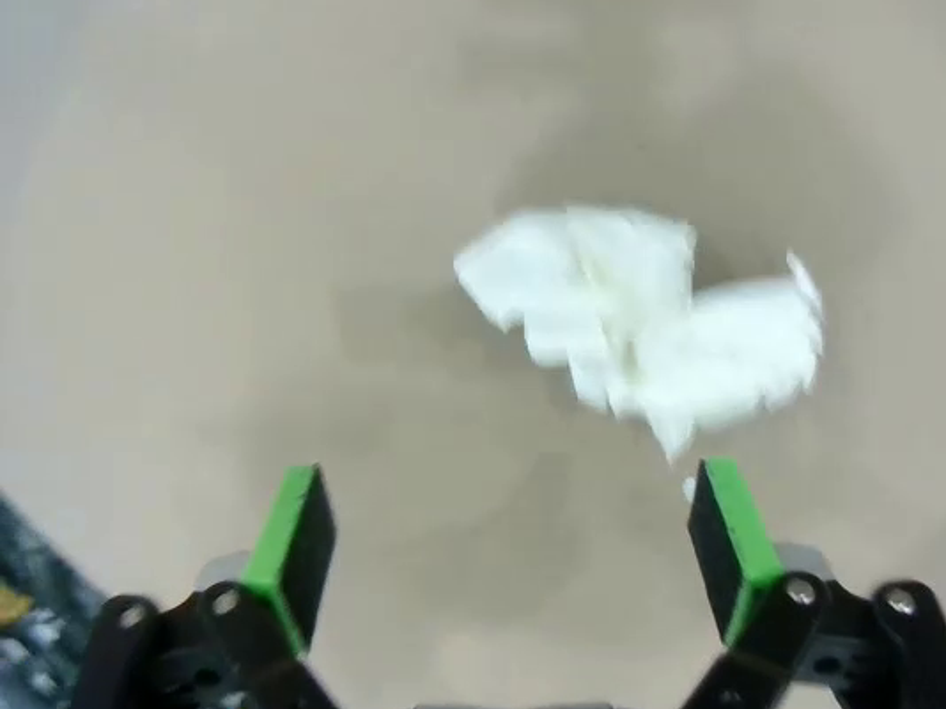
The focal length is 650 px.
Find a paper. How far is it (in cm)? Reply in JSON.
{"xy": [596, 282], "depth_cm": 16.8}
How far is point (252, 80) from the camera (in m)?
0.18
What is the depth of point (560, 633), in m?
0.26
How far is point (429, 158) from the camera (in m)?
0.19
